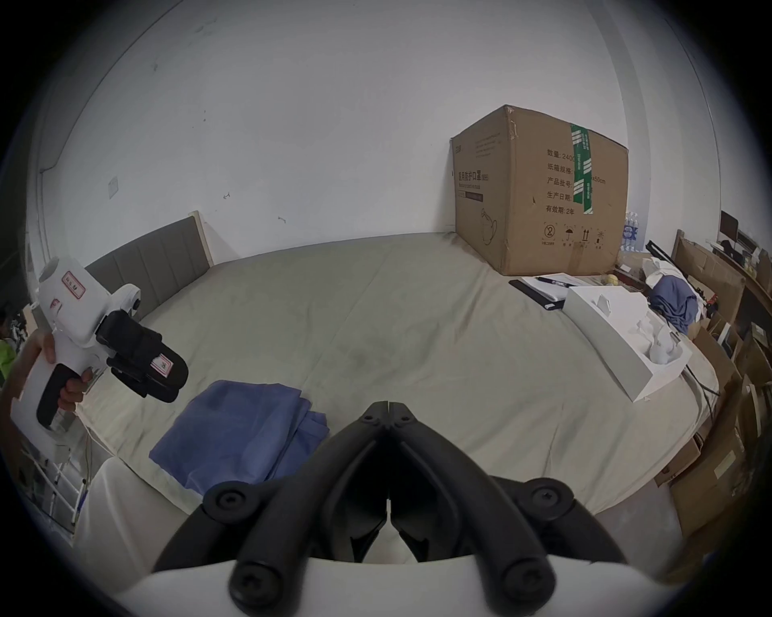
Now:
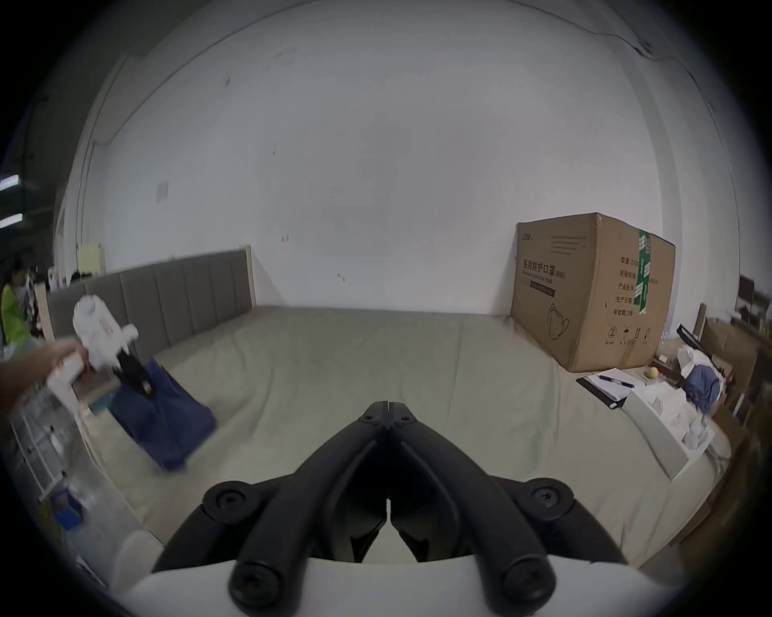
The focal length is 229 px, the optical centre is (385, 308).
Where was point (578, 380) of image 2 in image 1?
[511, 281]
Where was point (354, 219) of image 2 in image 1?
[284, 162]
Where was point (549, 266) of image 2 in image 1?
[476, 172]
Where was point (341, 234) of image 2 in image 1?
[275, 179]
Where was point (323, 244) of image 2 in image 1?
[260, 192]
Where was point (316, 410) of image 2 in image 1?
[236, 329]
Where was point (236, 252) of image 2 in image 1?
[185, 220]
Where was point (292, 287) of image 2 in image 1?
[241, 240]
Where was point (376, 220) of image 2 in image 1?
[305, 159]
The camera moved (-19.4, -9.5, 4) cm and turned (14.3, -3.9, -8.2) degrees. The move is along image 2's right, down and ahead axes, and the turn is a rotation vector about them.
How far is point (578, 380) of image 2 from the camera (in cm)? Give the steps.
Same point in image 1: (511, 281)
Lens distortion: too large to triangulate
Depth by eye: about 50.5 cm
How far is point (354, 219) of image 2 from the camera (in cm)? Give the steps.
Same point in image 1: (284, 162)
Lens distortion: too large to triangulate
Depth by eye: about 111.3 cm
